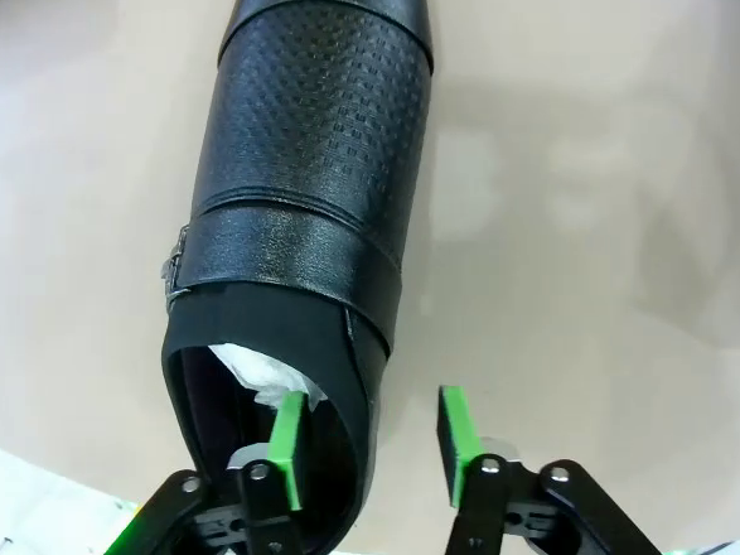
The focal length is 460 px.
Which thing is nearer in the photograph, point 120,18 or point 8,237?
point 120,18

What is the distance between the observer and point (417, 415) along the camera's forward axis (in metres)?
0.221

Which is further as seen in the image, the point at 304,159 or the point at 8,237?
the point at 8,237

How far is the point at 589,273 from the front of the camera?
185mm

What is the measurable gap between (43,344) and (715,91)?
16.62 inches

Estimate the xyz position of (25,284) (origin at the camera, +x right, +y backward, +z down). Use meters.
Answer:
(-0.237, -0.252, 0.004)

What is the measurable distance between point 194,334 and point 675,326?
8.01 inches

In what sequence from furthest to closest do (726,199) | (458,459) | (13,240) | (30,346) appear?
(30,346)
(13,240)
(726,199)
(458,459)

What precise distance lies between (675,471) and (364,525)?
0.189 m

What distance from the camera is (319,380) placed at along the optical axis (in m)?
0.108

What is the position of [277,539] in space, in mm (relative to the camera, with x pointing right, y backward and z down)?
(-18, -79, 51)

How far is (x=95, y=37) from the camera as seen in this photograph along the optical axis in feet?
0.637

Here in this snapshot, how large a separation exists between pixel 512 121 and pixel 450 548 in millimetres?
157

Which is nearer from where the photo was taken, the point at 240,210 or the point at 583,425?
the point at 240,210

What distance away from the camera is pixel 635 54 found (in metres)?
0.154

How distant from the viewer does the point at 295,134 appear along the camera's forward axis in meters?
0.124

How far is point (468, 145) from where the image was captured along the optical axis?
0.180 meters

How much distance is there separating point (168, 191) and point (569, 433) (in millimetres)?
237

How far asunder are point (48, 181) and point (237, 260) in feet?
0.672

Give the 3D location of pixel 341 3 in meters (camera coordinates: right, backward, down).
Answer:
(-0.009, -0.130, -0.089)

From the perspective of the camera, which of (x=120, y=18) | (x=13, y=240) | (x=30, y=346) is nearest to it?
(x=120, y=18)

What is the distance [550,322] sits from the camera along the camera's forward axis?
0.641 ft

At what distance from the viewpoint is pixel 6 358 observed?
281 mm
